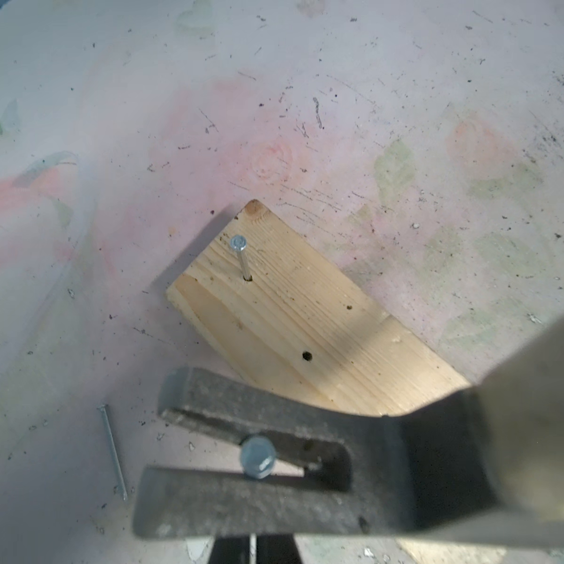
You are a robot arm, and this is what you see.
In the left-right direction, the nail at (x=239, y=243) is displaced from the claw by 0.3 in left.
Looking through the camera, the nail at (x=239, y=243) is about 7.1 in away.
Per the wrist feed, pointing the jaws at the nail at (x=239, y=243) needs a move up.
